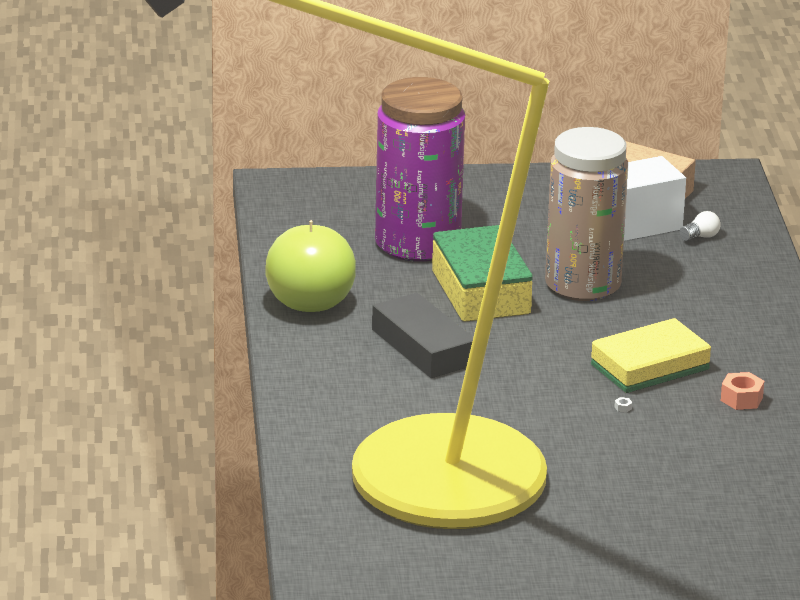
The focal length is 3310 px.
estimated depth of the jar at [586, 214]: 2.90 metres
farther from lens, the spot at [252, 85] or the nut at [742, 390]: the spot at [252, 85]
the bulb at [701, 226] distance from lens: 3.04 metres
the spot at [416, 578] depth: 2.56 metres
